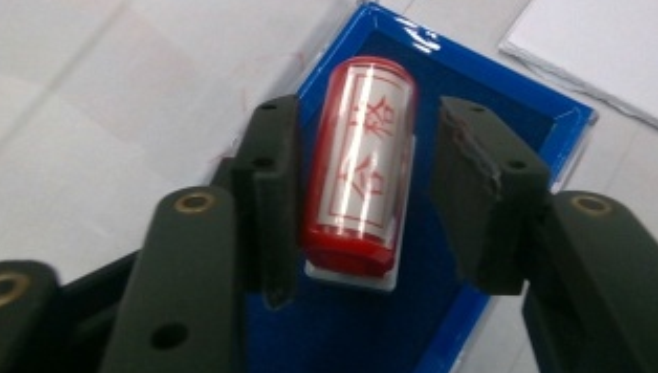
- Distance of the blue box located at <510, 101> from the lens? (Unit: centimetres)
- 14.0 centimetres
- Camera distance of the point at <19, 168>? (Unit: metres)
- 0.168 metres
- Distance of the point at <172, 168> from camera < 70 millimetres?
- Nope
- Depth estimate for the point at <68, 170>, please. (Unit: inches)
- 6.5 inches
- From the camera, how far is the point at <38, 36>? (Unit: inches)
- 7.3 inches
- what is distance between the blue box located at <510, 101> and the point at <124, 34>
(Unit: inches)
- 5.8 inches
